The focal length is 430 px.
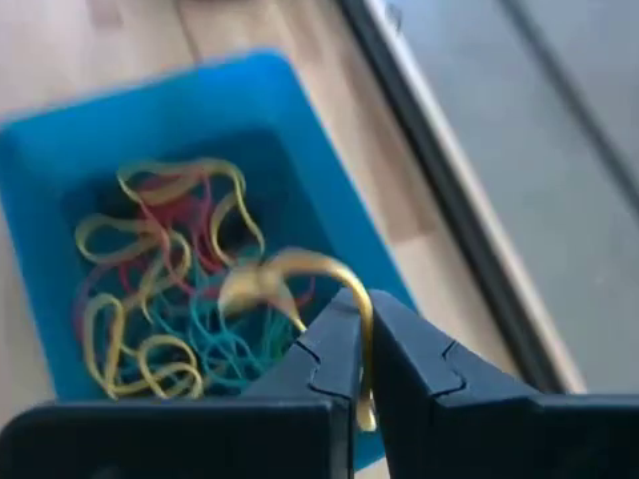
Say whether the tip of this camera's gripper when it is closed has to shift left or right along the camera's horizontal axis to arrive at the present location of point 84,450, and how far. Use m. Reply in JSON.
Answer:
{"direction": "left", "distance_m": 0.032}

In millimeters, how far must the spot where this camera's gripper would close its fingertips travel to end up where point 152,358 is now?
191

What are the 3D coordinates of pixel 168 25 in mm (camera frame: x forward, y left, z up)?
(367, 128, 181)

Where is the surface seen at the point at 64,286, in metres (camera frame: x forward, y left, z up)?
(0.265, 0.154, -0.029)

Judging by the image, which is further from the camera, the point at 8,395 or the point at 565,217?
the point at 565,217

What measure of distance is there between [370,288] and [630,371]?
1200 mm

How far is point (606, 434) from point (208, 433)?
0.105 ft

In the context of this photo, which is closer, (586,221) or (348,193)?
(348,193)

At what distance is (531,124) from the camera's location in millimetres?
1361

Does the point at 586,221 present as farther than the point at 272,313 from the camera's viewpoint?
Yes

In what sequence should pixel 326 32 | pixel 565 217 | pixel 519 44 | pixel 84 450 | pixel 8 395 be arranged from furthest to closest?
1. pixel 519 44
2. pixel 565 217
3. pixel 326 32
4. pixel 8 395
5. pixel 84 450

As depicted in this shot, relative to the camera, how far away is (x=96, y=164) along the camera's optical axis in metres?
0.30

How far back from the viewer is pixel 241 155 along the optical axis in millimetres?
335

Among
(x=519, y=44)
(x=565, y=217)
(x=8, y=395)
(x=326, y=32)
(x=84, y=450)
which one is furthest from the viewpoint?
(x=519, y=44)

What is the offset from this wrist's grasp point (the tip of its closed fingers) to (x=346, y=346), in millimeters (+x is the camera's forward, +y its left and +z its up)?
(-35, 8, 0)

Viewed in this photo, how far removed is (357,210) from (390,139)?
0.12 meters

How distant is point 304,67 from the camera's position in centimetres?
37.0

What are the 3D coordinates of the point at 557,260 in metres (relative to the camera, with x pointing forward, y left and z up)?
(1.214, -0.676, -0.058)

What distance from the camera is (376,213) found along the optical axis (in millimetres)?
332

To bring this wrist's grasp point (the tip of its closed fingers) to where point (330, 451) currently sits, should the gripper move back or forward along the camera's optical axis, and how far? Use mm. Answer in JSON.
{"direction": "back", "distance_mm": 73}

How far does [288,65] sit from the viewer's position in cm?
28.8

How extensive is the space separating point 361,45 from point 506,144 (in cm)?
110.0

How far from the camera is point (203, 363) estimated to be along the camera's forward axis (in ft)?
0.83

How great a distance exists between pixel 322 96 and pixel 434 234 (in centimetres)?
14.7

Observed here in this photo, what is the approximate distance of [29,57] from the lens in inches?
13.43

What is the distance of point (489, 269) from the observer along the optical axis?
0.32m

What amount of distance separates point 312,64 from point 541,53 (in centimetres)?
141.4
